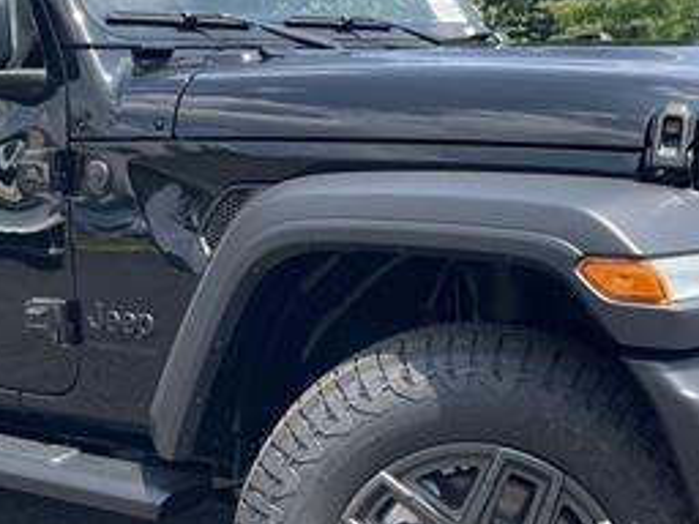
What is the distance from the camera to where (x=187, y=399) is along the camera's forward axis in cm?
280

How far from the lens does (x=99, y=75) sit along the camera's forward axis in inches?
122

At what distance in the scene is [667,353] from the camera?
2338mm

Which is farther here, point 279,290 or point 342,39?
point 342,39

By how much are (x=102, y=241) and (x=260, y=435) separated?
0.56 meters

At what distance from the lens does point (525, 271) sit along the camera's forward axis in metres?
2.70

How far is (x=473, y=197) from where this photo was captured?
2453 mm

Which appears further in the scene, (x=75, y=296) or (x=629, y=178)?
(x=75, y=296)

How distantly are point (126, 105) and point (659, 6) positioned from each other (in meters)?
44.3

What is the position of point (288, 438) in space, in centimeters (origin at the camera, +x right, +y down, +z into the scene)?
(-12, 34, 266)

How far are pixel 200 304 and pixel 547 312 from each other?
690mm

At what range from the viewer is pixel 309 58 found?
3.12 m

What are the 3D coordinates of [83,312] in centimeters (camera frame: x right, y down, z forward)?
(-61, 12, 317)

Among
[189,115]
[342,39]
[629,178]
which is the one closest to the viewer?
[629,178]

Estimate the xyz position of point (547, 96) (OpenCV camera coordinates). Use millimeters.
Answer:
(359, -301, 2528)

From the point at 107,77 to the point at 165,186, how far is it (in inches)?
12.1

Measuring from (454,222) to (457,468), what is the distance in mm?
465

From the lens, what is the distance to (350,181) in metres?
2.62

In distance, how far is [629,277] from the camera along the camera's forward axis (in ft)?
7.59

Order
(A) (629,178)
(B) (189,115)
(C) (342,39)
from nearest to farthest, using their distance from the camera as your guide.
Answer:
1. (A) (629,178)
2. (B) (189,115)
3. (C) (342,39)

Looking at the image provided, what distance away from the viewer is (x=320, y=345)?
303cm

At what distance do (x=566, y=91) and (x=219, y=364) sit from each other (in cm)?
87
